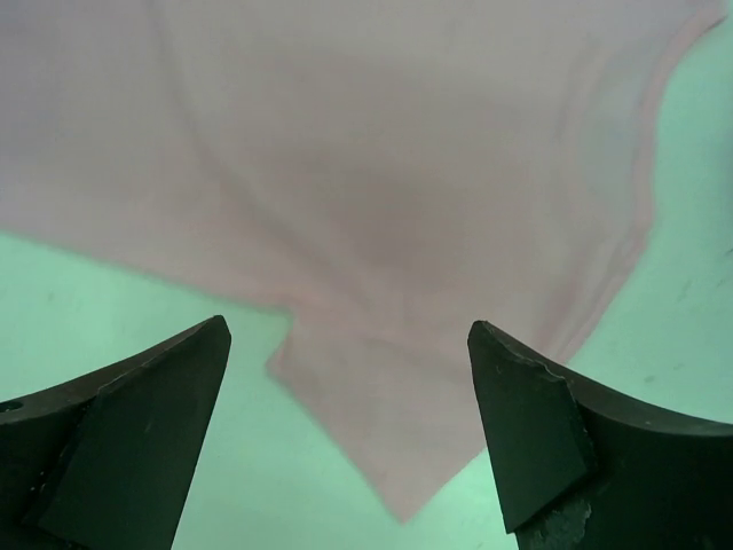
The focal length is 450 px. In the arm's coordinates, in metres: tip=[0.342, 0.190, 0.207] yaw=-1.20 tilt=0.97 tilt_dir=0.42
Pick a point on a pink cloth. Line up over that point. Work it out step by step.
Pink cloth: pixel (401, 171)
Going straight down, the gripper lands at: (378, 325)
Error right in the image ≈ 0.017 m
Error up in the image ≈ 0.116 m
Image right, in the arm's axes = (cos(yaw), sin(yaw)) = (cos(-1.20), sin(-1.20)) = (0.362, -0.932)
Image up, in the arm's axes = (-sin(yaw), cos(yaw)) = (0.932, 0.362)
Move = error right × image right + error up × image up = 0.017 × (0.362, -0.932) + 0.116 × (0.932, 0.362) = (0.114, 0.026) m
Goal = tip + move = (0.342, 0.190) + (0.114, 0.026) = (0.456, 0.216) m
Length of the move = √(0.114² + 0.026²) = 0.117 m
Lined up to begin with (within 0.02 m)? 0.117 ≥ 0.02, so no
